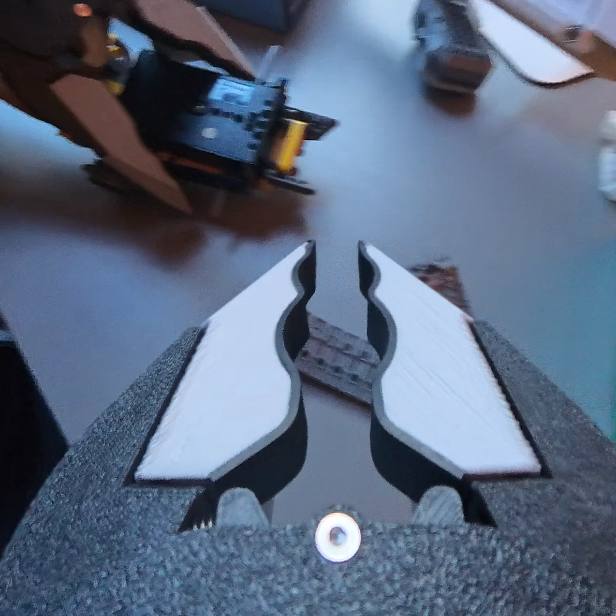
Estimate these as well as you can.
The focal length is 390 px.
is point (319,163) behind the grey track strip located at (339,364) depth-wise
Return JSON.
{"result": true}

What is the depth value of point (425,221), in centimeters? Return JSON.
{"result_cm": 29.6}

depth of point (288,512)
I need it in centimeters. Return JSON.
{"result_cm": 22.5}

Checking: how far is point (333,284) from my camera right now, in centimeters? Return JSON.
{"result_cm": 27.7}

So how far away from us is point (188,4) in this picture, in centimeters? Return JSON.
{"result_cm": 23.9}

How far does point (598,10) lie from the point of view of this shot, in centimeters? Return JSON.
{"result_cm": 26.3}

